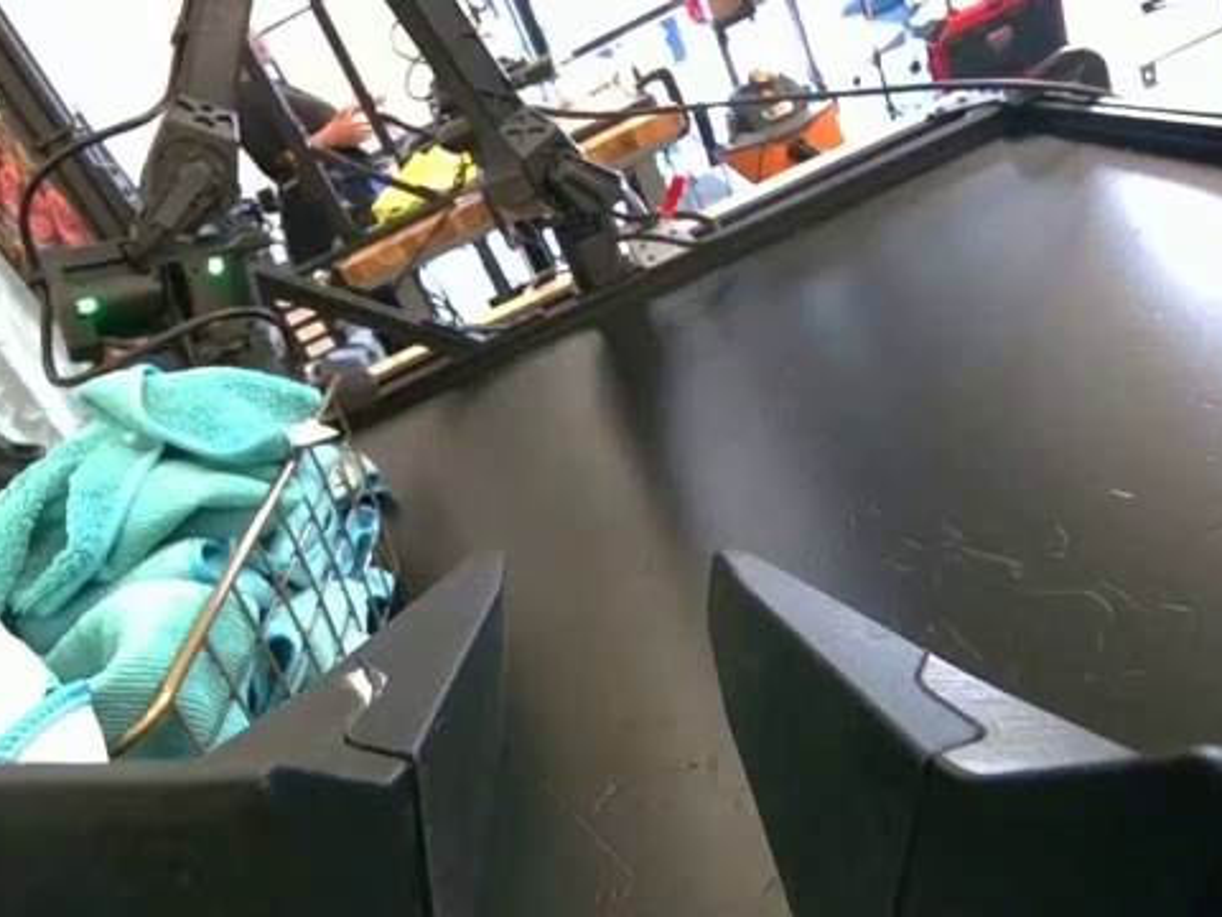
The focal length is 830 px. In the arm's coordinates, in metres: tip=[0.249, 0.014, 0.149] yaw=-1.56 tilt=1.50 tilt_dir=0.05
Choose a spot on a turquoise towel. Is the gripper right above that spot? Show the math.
Turquoise towel: pixel (159, 551)
Spot straight below the gripper: below the picture
Gap right in the picture: about -0.184 m
Gap up in the picture: about 0.166 m
Picture right, in the arm's axes = (cos(yaw), sin(yaw)) = (cos(-1.56), sin(-1.56)) = (0.011, -1.000)
Picture up, in the arm's axes = (-sin(yaw), cos(yaw)) = (1.000, 0.011)
Move = gap right * picture right + gap up * picture up = -0.184 * (0.011, -1.000) + 0.166 * (1.000, 0.011) = (0.164, 0.186) m
Target = tip + move = (0.249, 0.014) + (0.164, 0.186) = (0.413, 0.200) m
Distance to move = sqrt(0.164^2 + 0.186^2) = 0.248 m
Lined up (within 0.02 m)? 0.248 >= 0.02, so no
